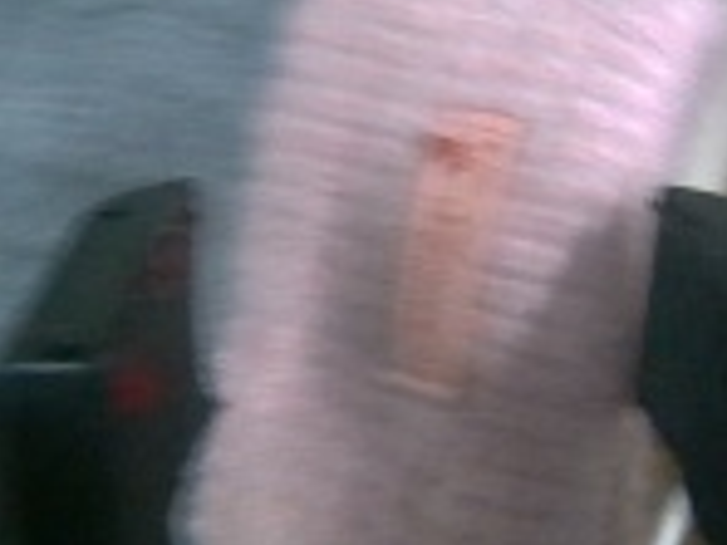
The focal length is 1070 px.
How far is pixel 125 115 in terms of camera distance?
14.6 centimetres

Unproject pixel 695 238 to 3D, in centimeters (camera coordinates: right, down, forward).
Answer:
(2.9, -0.3, 9.4)

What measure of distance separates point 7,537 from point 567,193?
0.247ft

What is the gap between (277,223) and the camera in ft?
0.434

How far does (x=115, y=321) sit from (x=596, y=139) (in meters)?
0.067

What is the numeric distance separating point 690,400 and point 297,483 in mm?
55

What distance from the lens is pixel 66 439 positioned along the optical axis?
3.01 inches

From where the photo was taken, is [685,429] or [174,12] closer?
[685,429]

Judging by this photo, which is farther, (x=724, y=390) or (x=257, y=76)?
(x=257, y=76)

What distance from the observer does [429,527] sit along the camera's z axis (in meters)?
0.131

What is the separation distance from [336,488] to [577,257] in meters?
0.042

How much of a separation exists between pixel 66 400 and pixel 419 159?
6.5cm

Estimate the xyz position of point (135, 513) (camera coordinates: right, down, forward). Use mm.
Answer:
(-18, 18, 82)

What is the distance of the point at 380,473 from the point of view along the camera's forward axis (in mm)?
131

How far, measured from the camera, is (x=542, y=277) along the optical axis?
11.9cm

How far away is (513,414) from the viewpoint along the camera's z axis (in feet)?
0.417

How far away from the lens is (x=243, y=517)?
0.132 meters

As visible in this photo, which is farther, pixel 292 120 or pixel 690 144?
pixel 690 144

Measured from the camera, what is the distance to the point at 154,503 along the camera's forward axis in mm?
87

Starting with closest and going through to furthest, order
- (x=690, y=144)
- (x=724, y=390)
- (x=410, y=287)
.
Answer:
1. (x=724, y=390)
2. (x=410, y=287)
3. (x=690, y=144)

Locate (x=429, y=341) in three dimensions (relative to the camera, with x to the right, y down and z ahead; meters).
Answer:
(0.008, 0.008, 0.129)

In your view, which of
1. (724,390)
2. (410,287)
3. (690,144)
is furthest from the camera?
(690,144)
